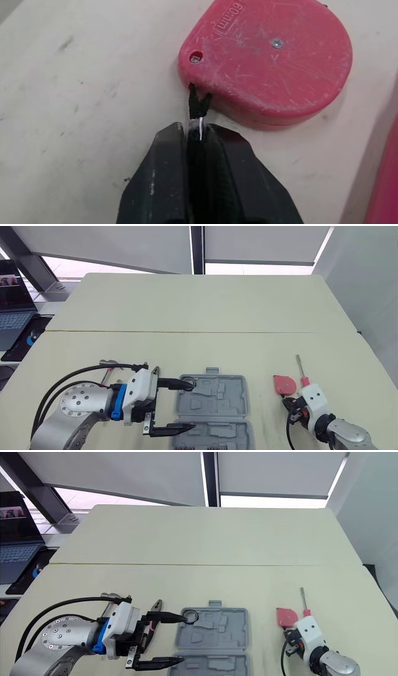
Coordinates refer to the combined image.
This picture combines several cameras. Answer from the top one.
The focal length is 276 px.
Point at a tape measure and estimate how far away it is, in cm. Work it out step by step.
Location: (271, 75)
Edges: (203, 14), (335, 97)
Apparent size = √((335 − 203)² + (97 − 14)²) = 156 px
Actual size ≈ 5.5 cm
Distance from the camera = focal length × actual size / apparent size = 276 × 5.5 / 156 = 9.7 cm
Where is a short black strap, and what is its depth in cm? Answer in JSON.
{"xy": [197, 104], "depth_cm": 9.9}
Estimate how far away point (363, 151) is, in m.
0.10
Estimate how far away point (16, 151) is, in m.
0.10
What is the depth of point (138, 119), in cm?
10.3
